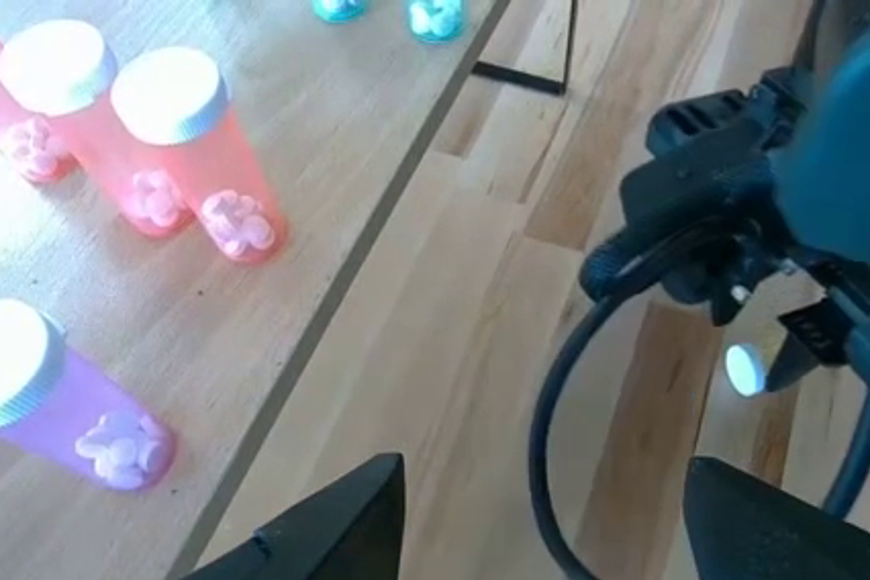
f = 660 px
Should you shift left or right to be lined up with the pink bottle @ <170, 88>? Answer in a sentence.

The lateral correction needed for the pink bottle @ <170, 88> is to the left.

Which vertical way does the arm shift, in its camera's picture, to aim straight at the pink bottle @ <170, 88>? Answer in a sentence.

In the wrist camera image, pointing straight at the pink bottle @ <170, 88> requires the gripper to move up.

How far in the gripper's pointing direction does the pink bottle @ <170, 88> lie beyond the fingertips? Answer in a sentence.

In the gripper's forward direction, the gap from the tips to the pink bottle @ <170, 88> measures 7.7 centimetres.

